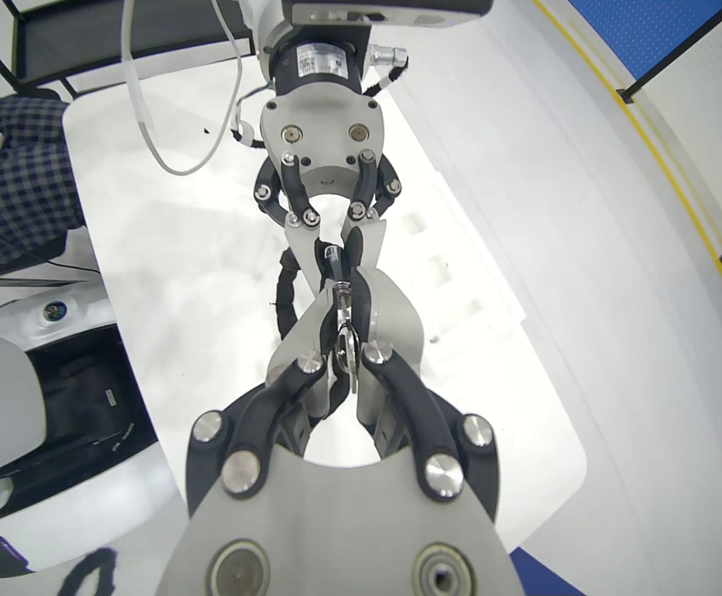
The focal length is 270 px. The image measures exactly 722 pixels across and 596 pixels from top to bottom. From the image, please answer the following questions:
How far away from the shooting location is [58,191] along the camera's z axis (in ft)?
1.509

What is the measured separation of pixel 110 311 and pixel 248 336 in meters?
0.453

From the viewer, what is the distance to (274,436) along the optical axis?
0.215 ft

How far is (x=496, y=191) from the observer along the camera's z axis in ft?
4.304

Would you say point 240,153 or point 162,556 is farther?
point 162,556

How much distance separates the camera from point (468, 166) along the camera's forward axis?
1.309m

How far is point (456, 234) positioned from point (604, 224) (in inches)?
64.14

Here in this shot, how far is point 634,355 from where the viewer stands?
126.4 cm

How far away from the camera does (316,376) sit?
0.081 meters

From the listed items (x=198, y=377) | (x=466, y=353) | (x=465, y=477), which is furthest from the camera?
(x=466, y=353)

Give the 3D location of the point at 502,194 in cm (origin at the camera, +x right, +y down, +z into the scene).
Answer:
(77.7, -46.8, 131.4)

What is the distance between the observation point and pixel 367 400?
0.289 feet

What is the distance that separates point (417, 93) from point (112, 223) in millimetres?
1485

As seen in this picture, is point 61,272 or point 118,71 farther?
point 118,71

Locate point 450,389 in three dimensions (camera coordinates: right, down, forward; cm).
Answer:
(16.9, 16.9, 44.0)

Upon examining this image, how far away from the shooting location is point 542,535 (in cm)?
96.9

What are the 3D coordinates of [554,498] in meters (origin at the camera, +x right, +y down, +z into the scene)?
(0.360, 0.365, 0.427)

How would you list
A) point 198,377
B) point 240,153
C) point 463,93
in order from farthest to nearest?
point 463,93, point 240,153, point 198,377

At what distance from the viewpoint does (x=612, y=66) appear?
176.8 centimetres

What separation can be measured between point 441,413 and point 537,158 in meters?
1.872

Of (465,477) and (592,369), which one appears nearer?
(465,477)

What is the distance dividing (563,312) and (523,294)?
241mm

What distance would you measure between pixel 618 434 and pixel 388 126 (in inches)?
66.00
